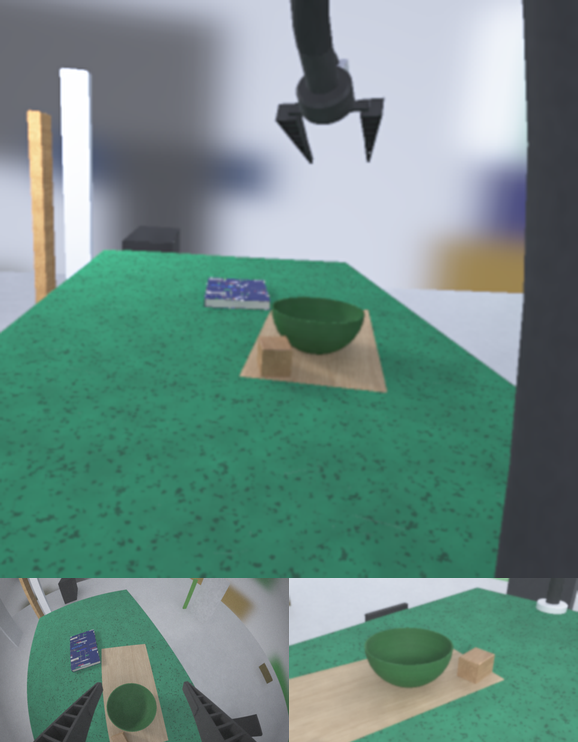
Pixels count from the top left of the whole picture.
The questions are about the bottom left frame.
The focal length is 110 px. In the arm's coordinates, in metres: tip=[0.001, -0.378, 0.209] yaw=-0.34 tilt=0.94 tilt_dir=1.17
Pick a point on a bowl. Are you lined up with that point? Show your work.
Bowl: at (131, 707)
Going straight down, the gripper lands at: (134, 709)
Error right in the picture ≈ -0.011 m
Error up in the picture ≈ 0.007 m
Picture right, in the arm's axes = (cos(yaw), sin(yaw)) = (cos(-0.34), sin(-0.34)) = (0.943, -0.333)
Picture up, in the arm's axes = (-sin(yaw), cos(yaw)) = (0.333, 0.943)
Move = error right × picture right + error up × picture up = -0.011 × (0.943, -0.333) + 0.007 × (0.333, 0.943) = (-0.008, 0.010) m
Goal = tip + move = (0.001, -0.378) + (-0.008, 0.010) = (-0.007, -0.368) m
Length of the move = √((-0.008)² + 0.010²) = 0.013 m
Lined up (within 0.02 m)? 0.013 < 0.02, so yes
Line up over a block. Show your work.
Block: at (119, 737)
Going straight down, the gripper lands at: (134, 709)
Error right in the picture ≈ -0.048 m
Error up in the picture ≈ -0.100 m
Picture right, in the arm's axes = (cos(yaw), sin(yaw)) = (cos(-0.34), sin(-0.34)) = (0.943, -0.333)
Picture up, in the arm's axes = (-sin(yaw), cos(yaw)) = (0.333, 0.943)
Move = error right × picture right + error up × picture up = -0.048 × (0.943, -0.333) + (-0.100) × (0.333, 0.943) = (-0.079, -0.078) m
Goal = tip + move = (0.001, -0.378) + (-0.079, -0.078) = (-0.078, -0.456) m
Length of the move = √((-0.079)² + (-0.078)²) = 0.111 m
Already lined up (within 0.02 m)? 0.111 ≥ 0.02, so no
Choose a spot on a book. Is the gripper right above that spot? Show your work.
Book: at (83, 651)
Going straight down, the gripper lands at: (134, 709)
Error right in the picture ≈ -0.234 m
Error up in the picture ≈ 0.224 m
Picture right, in the arm's axes = (cos(yaw), sin(yaw)) = (cos(-0.34), sin(-0.34)) = (0.943, -0.333)
Picture up, in the arm's axes = (-sin(yaw), cos(yaw)) = (0.333, 0.943)
Move = error right × picture right + error up × picture up = -0.234 × (0.943, -0.333) + 0.224 × (0.333, 0.943) = (-0.146, 0.289) m
Goal = tip + move = (0.001, -0.378) + (-0.146, 0.289) = (-0.145, -0.089) m
Length of the move = √((-0.146)² + 0.289²) = 0.324 m
Lined up (within 0.02 m)? 0.324 ≥ 0.02, so no
